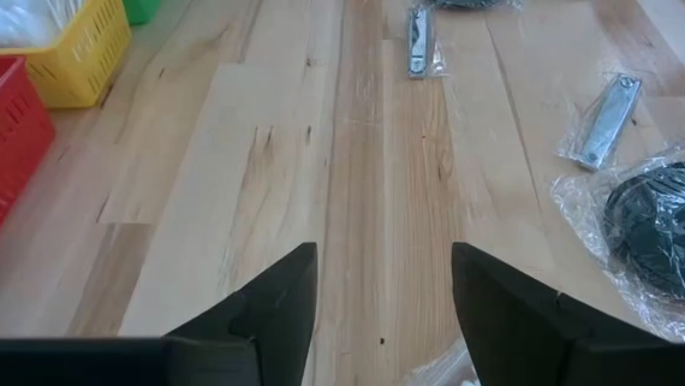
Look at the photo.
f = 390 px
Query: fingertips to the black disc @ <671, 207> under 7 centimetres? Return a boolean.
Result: False
